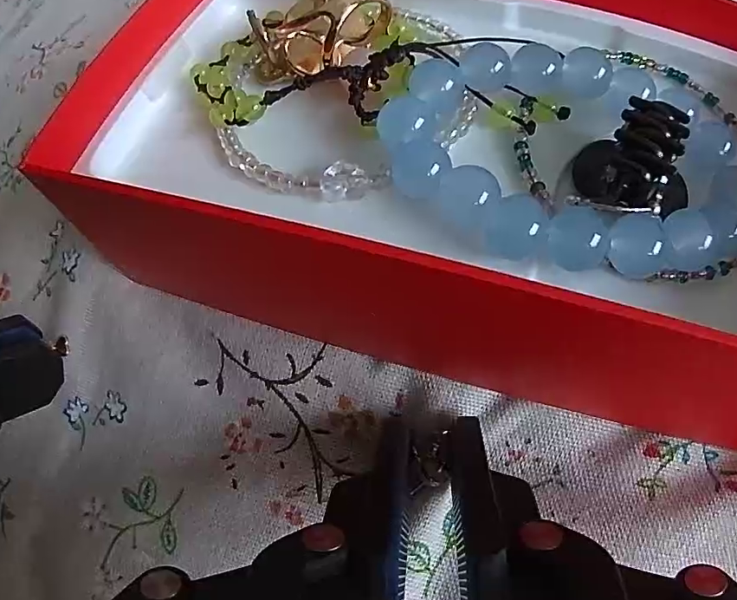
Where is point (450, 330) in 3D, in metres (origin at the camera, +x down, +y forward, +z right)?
(0.005, 0.094, 0.015)

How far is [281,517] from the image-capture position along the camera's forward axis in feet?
0.39

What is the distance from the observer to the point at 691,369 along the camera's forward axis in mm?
74

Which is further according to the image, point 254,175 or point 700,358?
point 254,175

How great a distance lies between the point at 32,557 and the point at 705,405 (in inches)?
7.00

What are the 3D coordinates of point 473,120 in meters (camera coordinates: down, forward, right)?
(-0.038, 0.108, 0.022)

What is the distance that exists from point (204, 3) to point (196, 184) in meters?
0.06

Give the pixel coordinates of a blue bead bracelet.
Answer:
[518,218]

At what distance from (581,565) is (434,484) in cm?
5.2

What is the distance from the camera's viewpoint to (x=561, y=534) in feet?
0.24

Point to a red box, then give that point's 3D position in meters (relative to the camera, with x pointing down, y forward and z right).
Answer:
[475, 322], at (0.004, 0.086, 0.017)

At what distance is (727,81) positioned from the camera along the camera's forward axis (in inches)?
3.95

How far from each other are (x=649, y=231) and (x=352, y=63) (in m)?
0.07

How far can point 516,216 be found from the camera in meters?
0.09

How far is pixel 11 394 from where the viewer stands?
114mm

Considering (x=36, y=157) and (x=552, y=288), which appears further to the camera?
(x=36, y=157)

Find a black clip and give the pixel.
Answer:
(639,162)

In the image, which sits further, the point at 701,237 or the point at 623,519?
the point at 623,519

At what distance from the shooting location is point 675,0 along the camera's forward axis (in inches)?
3.91

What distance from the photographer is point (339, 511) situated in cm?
8.8
